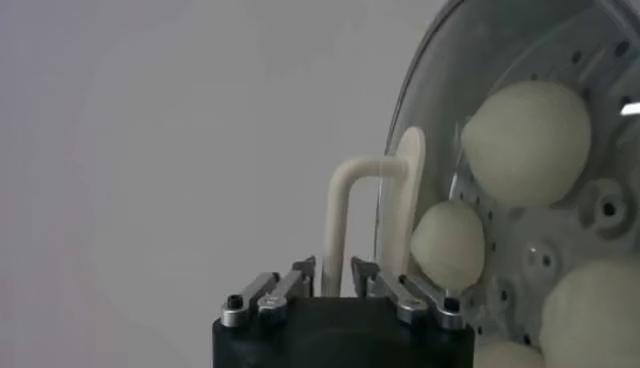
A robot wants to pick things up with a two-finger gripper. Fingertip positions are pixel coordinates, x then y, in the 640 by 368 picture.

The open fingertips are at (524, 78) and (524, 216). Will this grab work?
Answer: Yes

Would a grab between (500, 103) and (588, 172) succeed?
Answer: Yes

